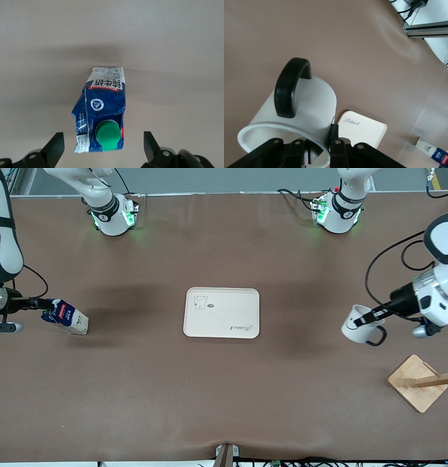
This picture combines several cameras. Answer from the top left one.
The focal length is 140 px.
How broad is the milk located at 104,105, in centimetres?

Best guess: 6.7 centimetres.

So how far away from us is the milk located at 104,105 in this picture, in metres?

That's 0.175 metres.

